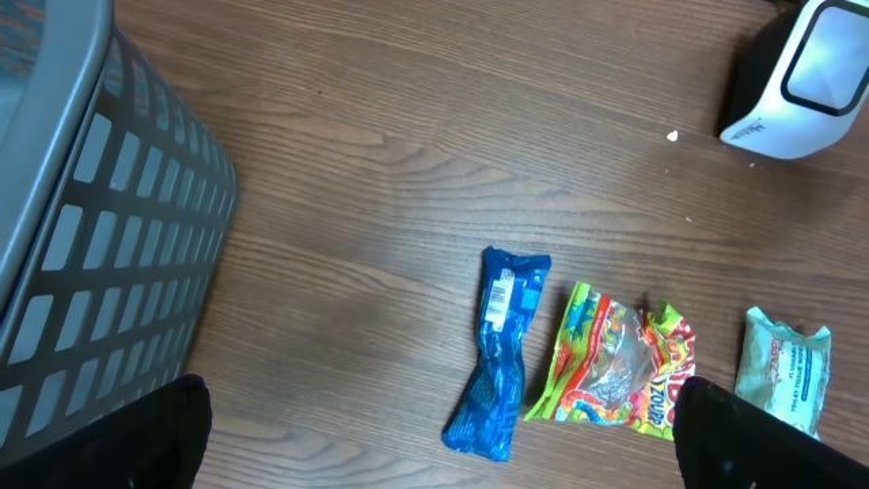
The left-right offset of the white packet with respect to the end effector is 31 cm right.
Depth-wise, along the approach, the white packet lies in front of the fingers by 23 cm.
